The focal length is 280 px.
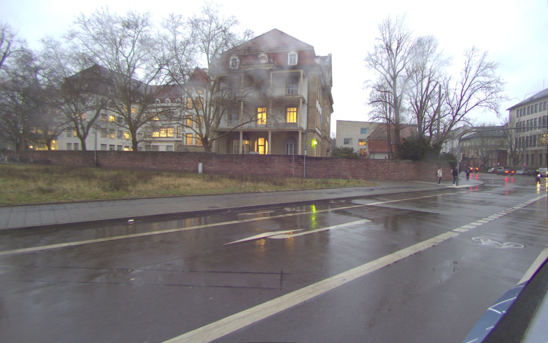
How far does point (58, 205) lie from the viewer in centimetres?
860

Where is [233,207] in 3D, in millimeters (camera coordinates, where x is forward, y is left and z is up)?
(9879, 1293, -1332)

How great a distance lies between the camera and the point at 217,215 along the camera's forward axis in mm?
8722

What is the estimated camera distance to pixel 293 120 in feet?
142

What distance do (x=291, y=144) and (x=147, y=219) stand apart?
36.5 metres

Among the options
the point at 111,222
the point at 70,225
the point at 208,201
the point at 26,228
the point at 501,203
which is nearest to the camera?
the point at 26,228

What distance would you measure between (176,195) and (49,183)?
4954mm

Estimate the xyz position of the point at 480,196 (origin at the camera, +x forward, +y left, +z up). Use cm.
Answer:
(1617, -1199, -155)

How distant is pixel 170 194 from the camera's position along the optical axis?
11.6 m

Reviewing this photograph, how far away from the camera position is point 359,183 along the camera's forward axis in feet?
69.6

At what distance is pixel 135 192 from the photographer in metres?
11.4

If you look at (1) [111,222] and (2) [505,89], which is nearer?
(1) [111,222]

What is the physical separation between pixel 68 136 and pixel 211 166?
49.8 m

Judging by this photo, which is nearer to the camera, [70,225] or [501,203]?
[70,225]

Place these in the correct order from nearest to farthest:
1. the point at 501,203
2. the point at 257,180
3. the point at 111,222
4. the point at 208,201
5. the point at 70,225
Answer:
the point at 70,225
the point at 111,222
the point at 208,201
the point at 501,203
the point at 257,180

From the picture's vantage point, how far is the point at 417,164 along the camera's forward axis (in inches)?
1269

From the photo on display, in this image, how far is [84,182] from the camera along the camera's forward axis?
1302cm

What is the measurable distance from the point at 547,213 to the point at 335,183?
437 inches

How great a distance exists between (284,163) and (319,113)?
2143 centimetres

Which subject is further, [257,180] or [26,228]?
[257,180]

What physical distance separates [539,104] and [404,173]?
7315cm

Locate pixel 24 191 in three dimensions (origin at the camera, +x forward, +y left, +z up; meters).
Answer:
(9.92, 8.59, -0.79)

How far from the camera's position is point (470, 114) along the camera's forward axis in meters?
32.5
